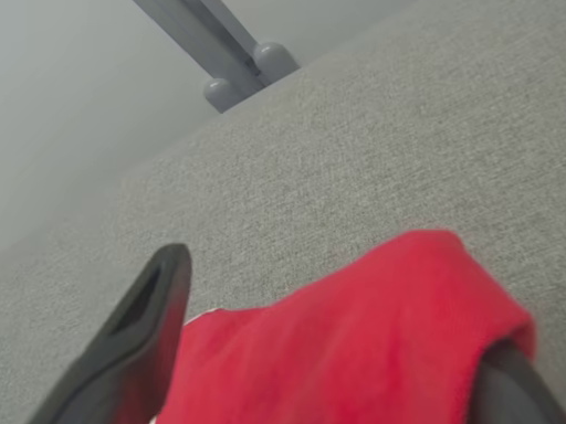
So how far away from us is pixel x=515, y=178 in this picture?
A) 4 in
B) 8 in
C) 3 in
D) 13 in
B
If you measured straight from pixel x=86, y=154 to pixel x=44, y=324 with a ruler, what would you get?
A) 27 in
B) 17 in
C) 41 in
B
Is pixel x=86, y=154 nearer the camera than pixel x=44, y=324, or is it the reverse?
A) pixel x=86, y=154
B) pixel x=44, y=324
B
Between pixel x=45, y=328 and pixel x=115, y=379, which is nearer the lens?
A) pixel x=45, y=328
B) pixel x=115, y=379
B
